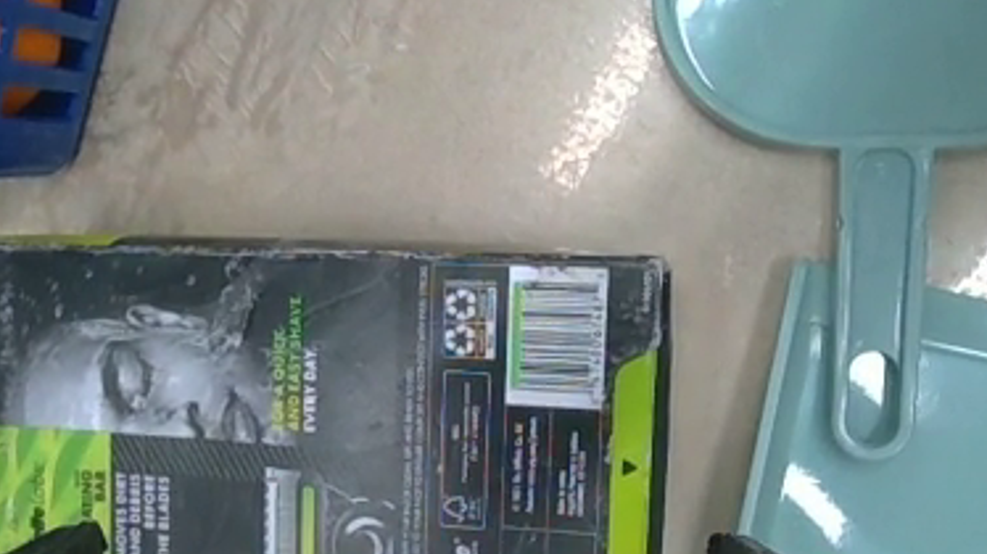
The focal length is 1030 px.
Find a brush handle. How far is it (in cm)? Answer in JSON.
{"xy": [882, 180], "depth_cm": 26.9}
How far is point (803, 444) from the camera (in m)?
0.279
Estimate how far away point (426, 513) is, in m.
0.248
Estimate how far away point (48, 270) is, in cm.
26.1
